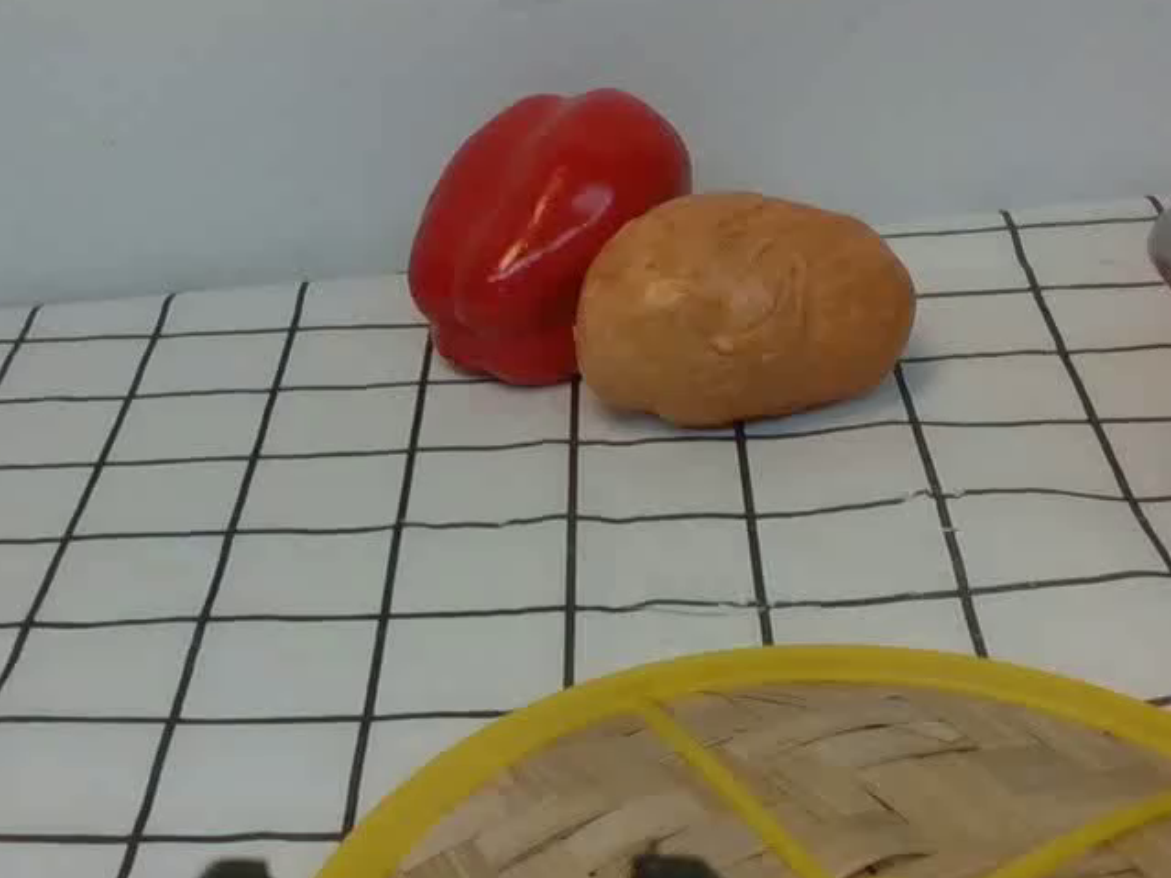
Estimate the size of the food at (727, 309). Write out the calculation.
Real span ≈ 8.6 cm
Edges: (580, 309), (911, 309)
Span in the image = 911 − 580 = 331 px
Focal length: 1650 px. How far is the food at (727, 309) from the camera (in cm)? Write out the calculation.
Distance from the camera = focal length × real span / span in the image = 1650 × 8.6 / 331 = 42.9 cm
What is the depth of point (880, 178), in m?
0.536
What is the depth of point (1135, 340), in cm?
46.3
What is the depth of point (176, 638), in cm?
39.9
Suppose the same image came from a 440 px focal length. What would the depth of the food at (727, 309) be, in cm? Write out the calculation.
Distance from the camera = focal length × real span / span in the image = 440 × 8.6 / 331 = 11.4 cm
